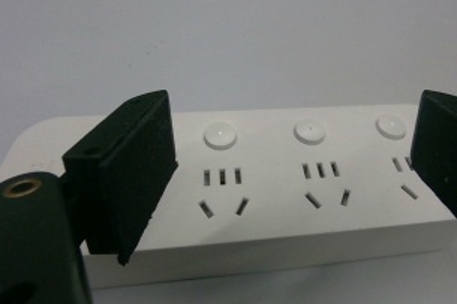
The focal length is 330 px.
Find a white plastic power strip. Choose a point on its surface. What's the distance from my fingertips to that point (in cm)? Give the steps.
Where the fingertips would meet: pixel (300, 130), depth ≈ 11.2 cm
White plastic power strip: pixel (295, 192), depth ≈ 13.5 cm
Ahead = object depth - fingertip depth = 13.5 - 11.2 = 2.3 cm
Right of the fingertips ≈ 0.0 cm
Down from the fingertips ≈ 2.6 cm
Distance = √(ahead² + right² + down²) = √(2.3² + 0.0² + 2.6²) = 3.5 cm
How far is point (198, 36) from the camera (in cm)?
26.6
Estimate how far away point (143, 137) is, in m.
0.085
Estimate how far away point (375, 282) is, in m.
0.142
